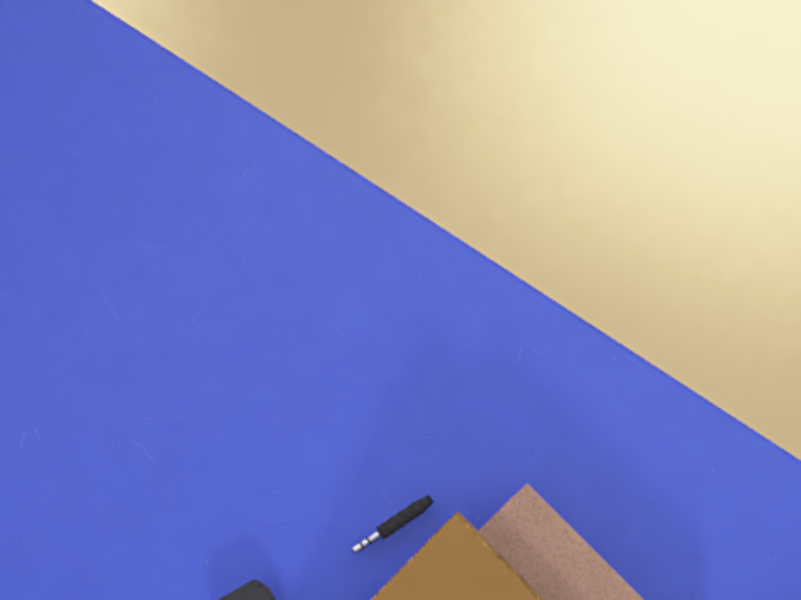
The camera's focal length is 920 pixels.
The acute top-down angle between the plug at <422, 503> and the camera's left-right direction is 33 deg.
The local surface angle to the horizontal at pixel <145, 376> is 0 deg.
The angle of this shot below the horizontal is 70 deg.
